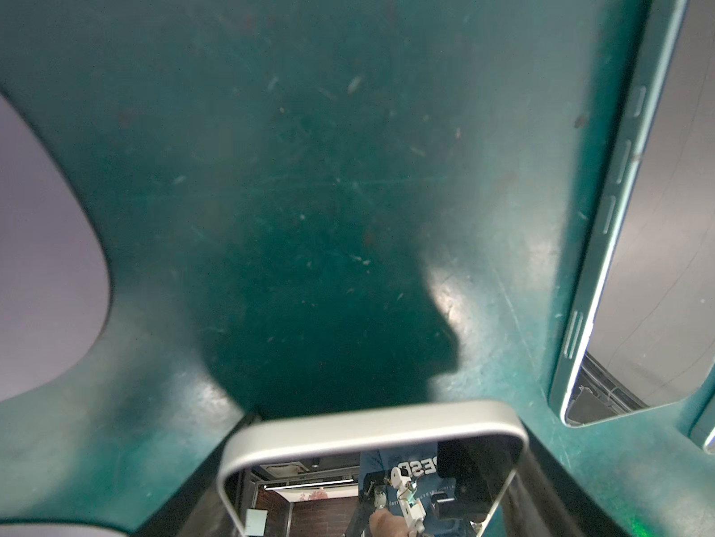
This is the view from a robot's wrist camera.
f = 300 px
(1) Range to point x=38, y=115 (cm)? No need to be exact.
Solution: Estimated at 6 centimeters.
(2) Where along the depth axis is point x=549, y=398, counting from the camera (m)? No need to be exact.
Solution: Close to 0.12 meters.
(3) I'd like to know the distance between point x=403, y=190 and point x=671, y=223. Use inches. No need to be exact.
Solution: That's roughly 3 inches.
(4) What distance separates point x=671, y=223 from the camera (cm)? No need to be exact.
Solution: Roughly 9 centimeters from the viewpoint.
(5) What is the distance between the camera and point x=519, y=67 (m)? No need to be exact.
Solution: 0.07 meters, roughly.
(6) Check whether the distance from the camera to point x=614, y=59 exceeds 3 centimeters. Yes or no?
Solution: Yes
